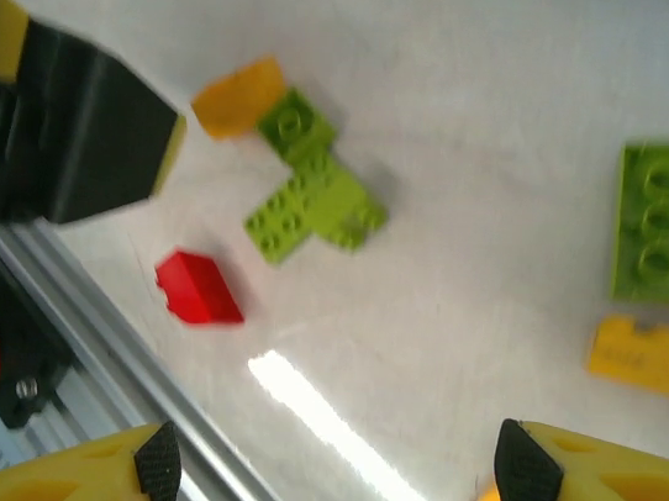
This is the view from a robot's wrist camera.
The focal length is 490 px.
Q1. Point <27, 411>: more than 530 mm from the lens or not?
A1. No

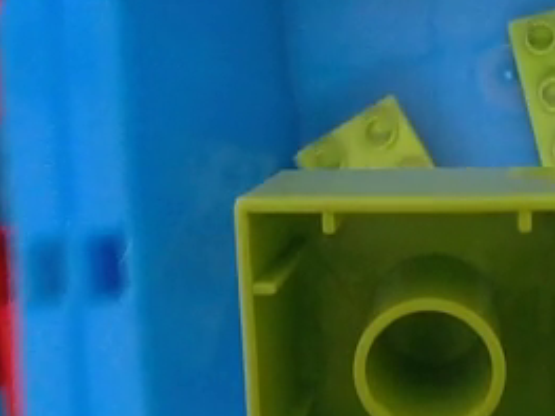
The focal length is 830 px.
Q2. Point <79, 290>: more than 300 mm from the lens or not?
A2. No

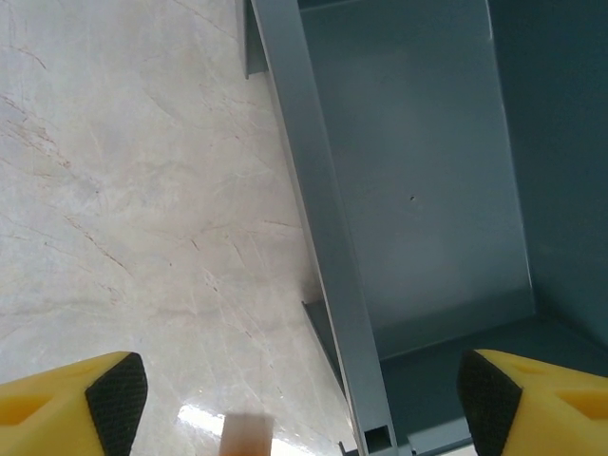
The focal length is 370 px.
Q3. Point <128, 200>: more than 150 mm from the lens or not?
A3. Yes

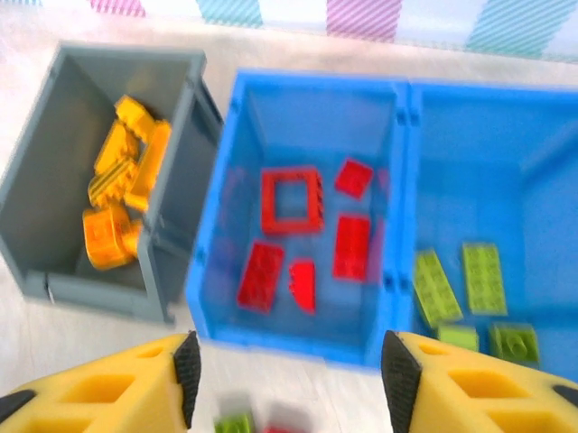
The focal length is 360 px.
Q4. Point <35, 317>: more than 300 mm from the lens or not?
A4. Yes

